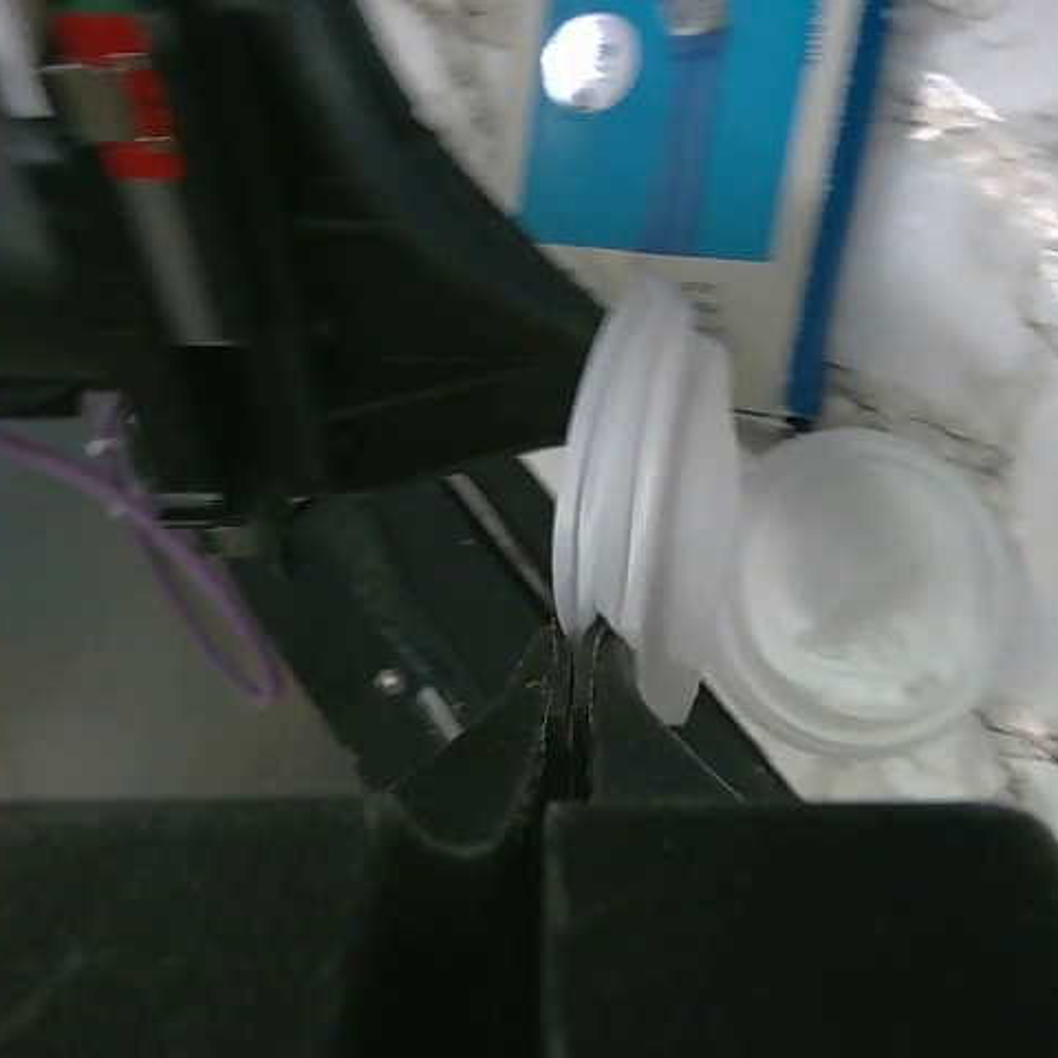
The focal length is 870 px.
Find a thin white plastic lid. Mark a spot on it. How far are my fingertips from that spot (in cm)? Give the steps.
Where the fingertips would meet: pixel (580, 648), depth ≈ 14.9 cm
Thin white plastic lid: pixel (867, 605), depth ≈ 26.0 cm
Forward = object depth − fingertip depth = 26.0 − 14.9 = 11.1 cm
Right of the fingertips ≈ 8.1 cm
Down from the fingertips ≈ 0.2 cm
Distance = √(forward² + right² + down²) = √(11.1² + 8.1² + 0.2²) = 13.7 cm
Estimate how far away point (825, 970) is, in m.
0.030
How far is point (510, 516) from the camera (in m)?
0.334
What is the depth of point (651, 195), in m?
0.255
